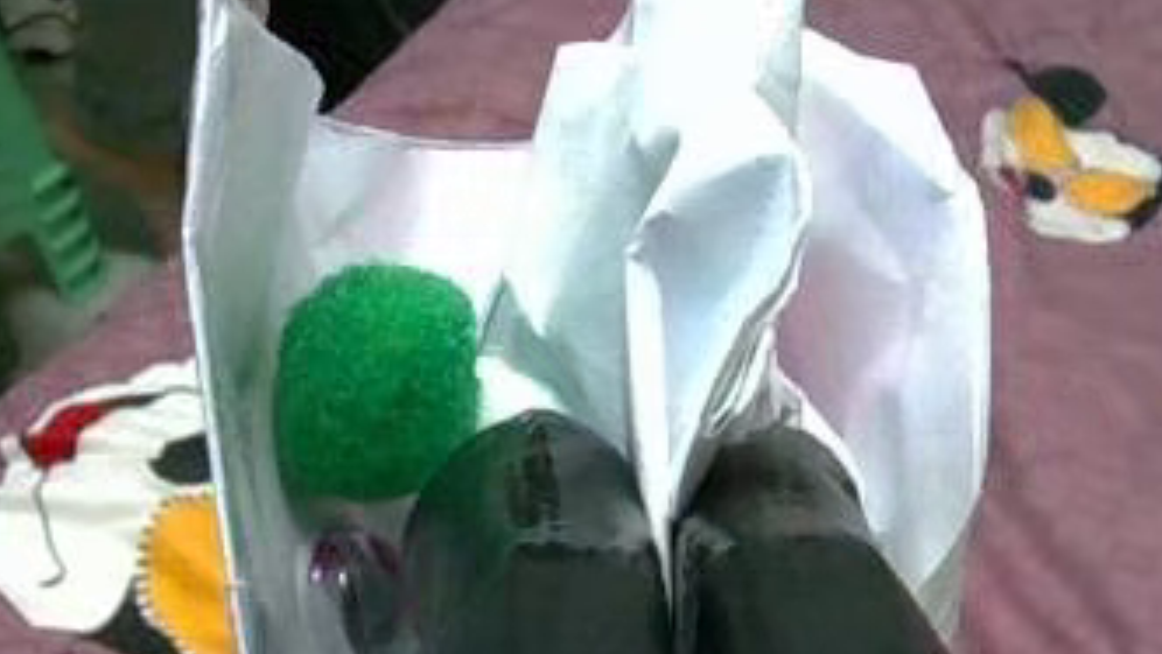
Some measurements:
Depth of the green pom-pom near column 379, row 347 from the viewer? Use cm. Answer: 10.5 centimeters, roughly.
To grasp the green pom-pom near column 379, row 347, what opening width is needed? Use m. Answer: Around 0.015 meters, I'd say.
